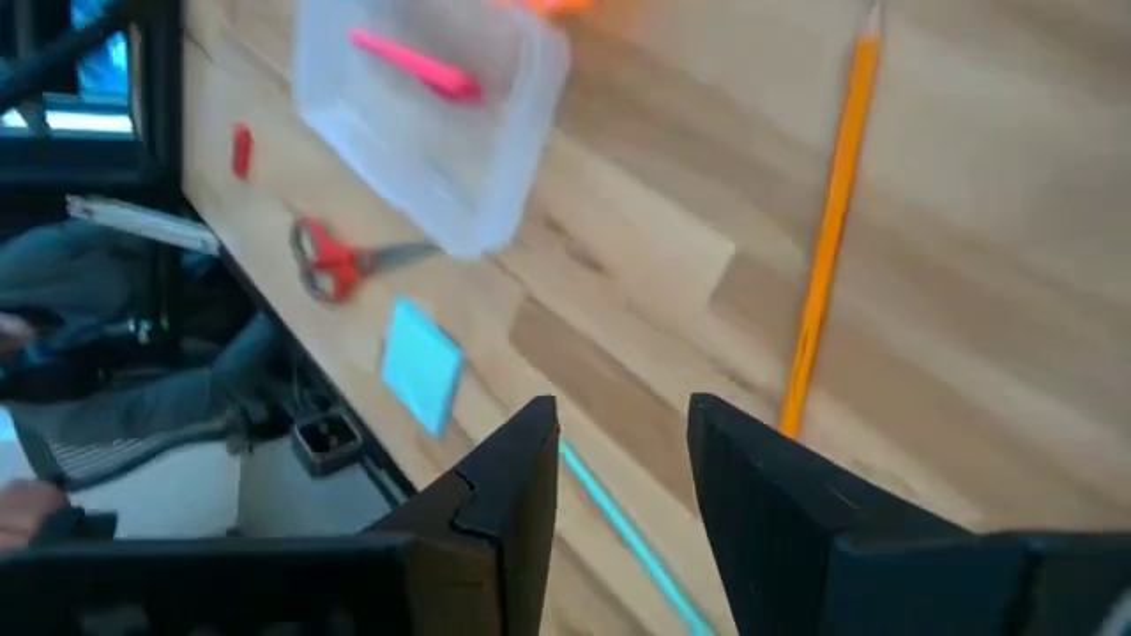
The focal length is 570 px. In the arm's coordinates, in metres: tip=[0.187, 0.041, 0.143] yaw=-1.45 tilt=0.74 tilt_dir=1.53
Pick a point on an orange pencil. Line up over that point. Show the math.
Orange pencil: pixel (827, 265)
Where the gripper would land: (875, 294)
Gap right in the image ≈ -0.018 m
Gap up in the image ≈ 0.010 m
Image right, in the arm's axes = (cos(yaw), sin(yaw)) = (cos(-1.45), sin(-1.45)) = (0.121, -0.993)
Image up, in the arm's axes = (-sin(yaw), cos(yaw)) = (0.993, 0.121)
Move = gap right × image right + gap up × image up = -0.018 × (0.121, -0.993) + 0.010 × (0.993, 0.121) = (0.008, 0.019) m
Target = tip + move = (0.187, 0.041) + (0.008, 0.019) = (0.195, 0.060) m
Length of the move = √(0.008² + 0.019²) = 0.021 m
Lined up before moving (within 0.02 m)? 0.021 ≥ 0.02, so no
